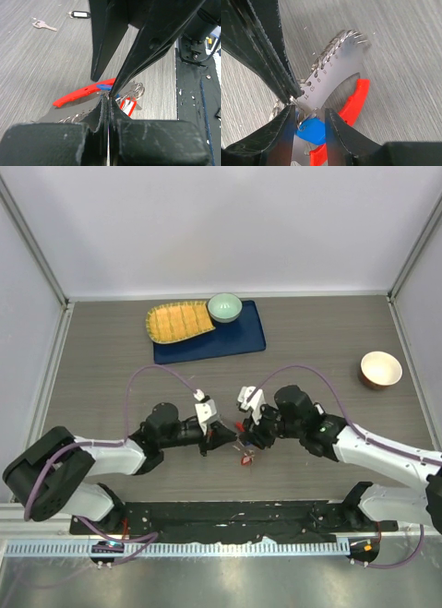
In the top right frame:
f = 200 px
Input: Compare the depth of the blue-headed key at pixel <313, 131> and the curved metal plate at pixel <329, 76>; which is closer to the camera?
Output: blue-headed key
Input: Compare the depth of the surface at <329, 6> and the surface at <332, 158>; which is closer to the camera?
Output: surface at <332, 158>
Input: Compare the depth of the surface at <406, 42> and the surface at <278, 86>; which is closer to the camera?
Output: surface at <278, 86>
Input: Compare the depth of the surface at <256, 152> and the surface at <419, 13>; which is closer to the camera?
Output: surface at <256, 152>
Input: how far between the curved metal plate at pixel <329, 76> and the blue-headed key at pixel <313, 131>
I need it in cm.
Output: 6.0
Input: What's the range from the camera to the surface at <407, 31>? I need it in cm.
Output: 25.1
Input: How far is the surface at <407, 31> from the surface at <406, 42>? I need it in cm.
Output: 1.4
